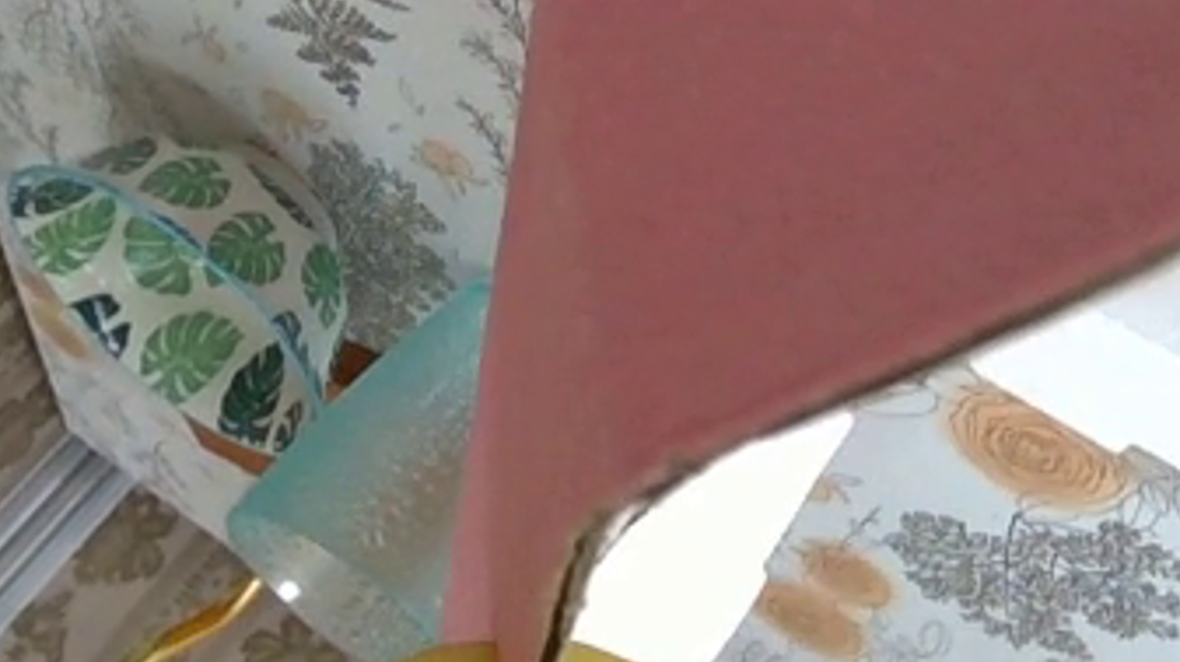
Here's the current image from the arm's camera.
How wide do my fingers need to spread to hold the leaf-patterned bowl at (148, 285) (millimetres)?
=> 87 mm
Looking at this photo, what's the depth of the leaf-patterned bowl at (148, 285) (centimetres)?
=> 46.6 cm
